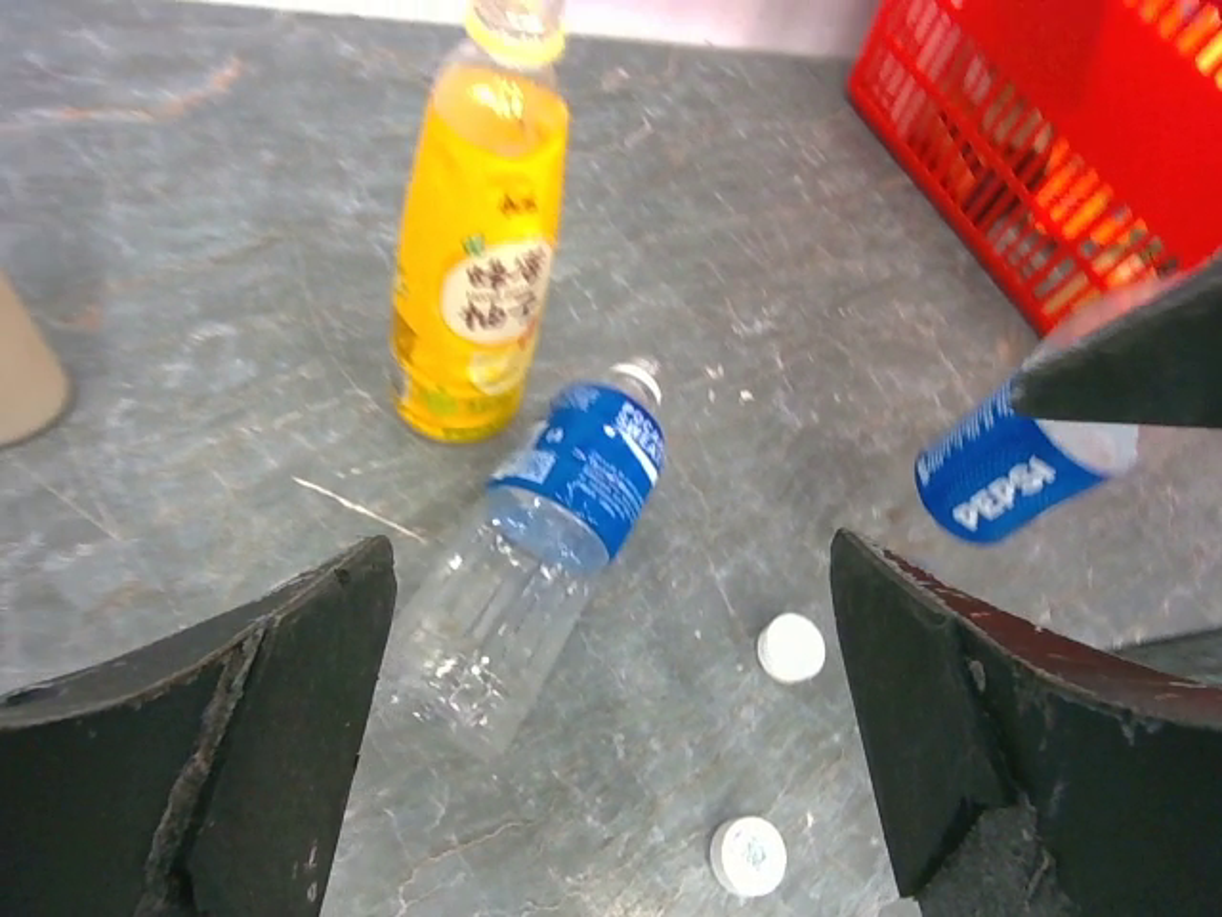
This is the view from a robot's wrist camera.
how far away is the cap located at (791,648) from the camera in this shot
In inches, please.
14.3in
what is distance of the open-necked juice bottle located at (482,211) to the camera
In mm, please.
260mm
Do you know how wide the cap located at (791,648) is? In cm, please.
3.2cm
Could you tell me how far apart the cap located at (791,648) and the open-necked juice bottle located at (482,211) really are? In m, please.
0.245m
